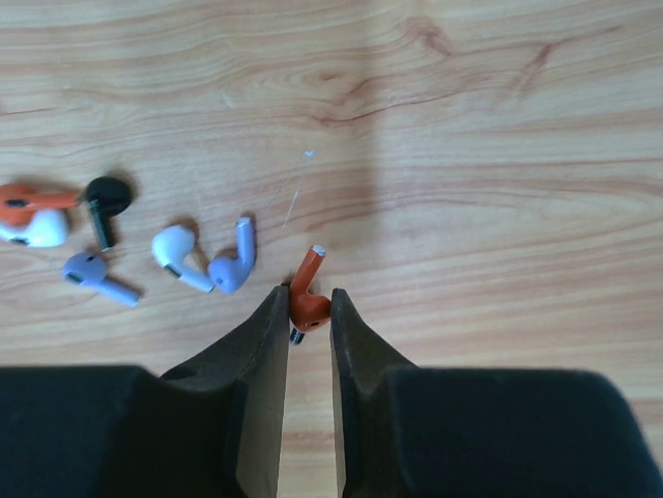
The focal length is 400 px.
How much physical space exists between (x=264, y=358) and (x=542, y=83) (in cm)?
13.4

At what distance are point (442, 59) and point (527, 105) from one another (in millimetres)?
36

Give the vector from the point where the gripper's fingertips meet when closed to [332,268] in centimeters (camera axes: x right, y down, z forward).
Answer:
(0.8, -1.0, 2.6)

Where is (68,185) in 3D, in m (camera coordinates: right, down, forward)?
(-0.105, -0.025, 0.162)

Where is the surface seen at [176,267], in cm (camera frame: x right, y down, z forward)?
(-6.1, 0.8, 16.2)

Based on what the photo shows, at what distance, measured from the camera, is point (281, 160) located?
156 mm

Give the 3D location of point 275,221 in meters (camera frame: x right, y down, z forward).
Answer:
(-0.022, -0.010, 0.167)

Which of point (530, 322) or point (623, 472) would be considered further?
point (530, 322)

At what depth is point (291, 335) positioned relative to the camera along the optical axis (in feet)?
0.600

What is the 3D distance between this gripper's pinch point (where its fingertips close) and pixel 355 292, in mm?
36

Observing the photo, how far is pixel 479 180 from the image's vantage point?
158 millimetres

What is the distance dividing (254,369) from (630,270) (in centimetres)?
17.5

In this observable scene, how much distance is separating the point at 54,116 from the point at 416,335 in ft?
0.576

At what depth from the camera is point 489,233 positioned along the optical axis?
0.548ft

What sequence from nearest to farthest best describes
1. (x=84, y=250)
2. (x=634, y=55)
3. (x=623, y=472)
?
(x=623, y=472) → (x=634, y=55) → (x=84, y=250)

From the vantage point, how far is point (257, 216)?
16.6cm

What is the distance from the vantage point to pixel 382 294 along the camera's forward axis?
0.592 ft

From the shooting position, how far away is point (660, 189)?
0.158 metres

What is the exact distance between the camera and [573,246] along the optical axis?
0.169 m

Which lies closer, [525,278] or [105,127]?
[105,127]

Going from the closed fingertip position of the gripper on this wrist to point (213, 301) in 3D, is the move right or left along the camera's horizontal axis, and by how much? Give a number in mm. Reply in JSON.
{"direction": "left", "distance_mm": 46}

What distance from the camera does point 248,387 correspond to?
62mm

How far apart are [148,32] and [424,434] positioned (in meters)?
0.155

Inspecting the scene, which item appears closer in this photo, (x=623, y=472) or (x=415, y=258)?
(x=623, y=472)

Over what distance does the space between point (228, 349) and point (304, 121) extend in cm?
9.3

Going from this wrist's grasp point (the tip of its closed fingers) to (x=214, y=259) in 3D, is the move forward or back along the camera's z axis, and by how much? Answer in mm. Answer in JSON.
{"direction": "forward", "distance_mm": 20}

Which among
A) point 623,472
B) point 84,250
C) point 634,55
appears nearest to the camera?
point 623,472
